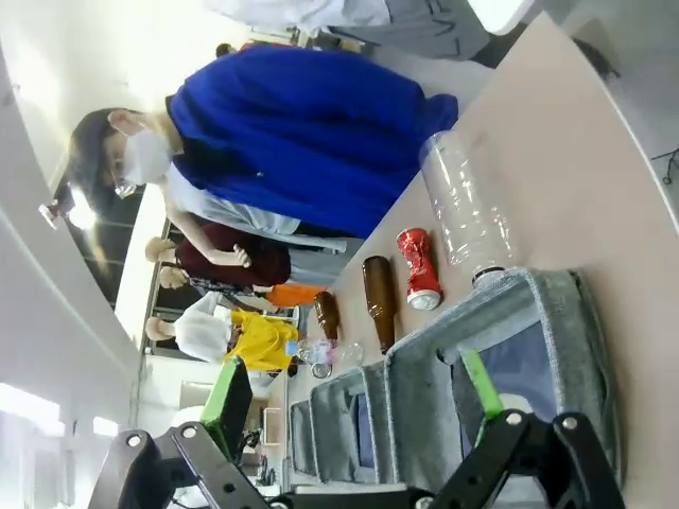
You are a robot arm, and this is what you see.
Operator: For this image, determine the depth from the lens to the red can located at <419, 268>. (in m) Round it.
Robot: The depth is 0.58 m.
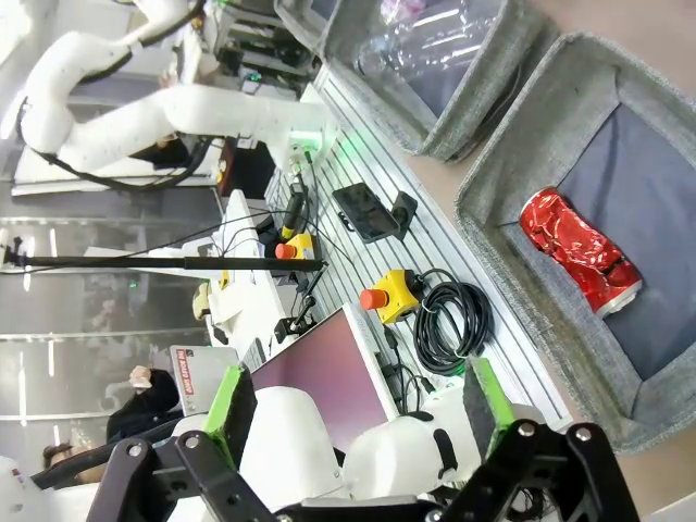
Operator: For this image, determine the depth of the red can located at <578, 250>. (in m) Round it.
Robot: The depth is 0.30 m.
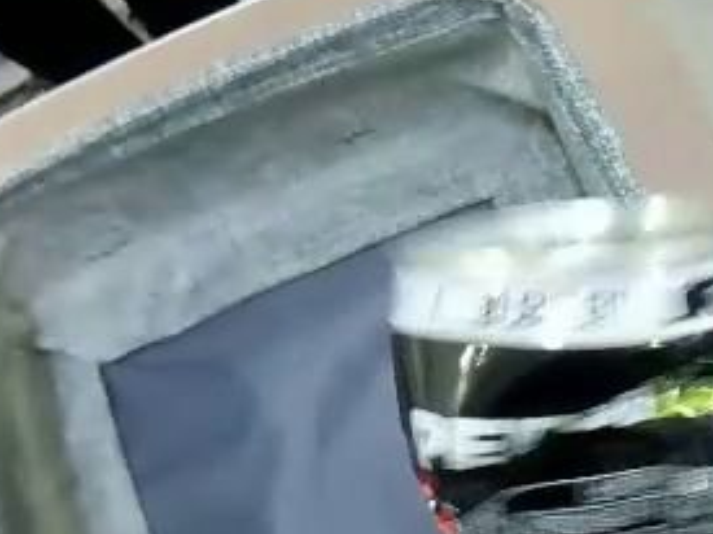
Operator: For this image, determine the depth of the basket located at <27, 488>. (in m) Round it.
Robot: The depth is 0.30 m.
